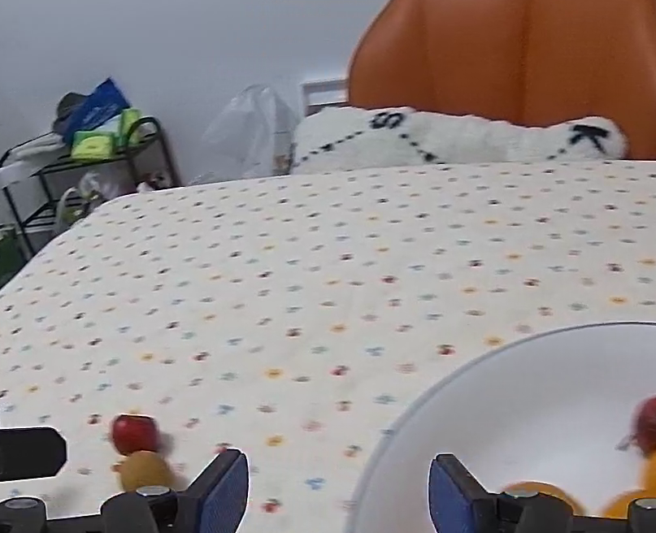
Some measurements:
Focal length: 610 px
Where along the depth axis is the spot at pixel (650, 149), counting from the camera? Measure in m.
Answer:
approx. 0.595 metres
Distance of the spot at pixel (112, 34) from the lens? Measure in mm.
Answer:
approx. 1829 millimetres
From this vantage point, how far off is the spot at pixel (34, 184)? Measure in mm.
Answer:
approx. 2095 millimetres
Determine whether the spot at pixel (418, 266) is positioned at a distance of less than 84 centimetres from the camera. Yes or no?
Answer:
yes
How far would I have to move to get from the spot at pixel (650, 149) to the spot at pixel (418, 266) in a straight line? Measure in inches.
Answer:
approx. 15.2 inches
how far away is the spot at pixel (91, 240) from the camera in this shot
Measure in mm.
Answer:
approx. 533 millimetres
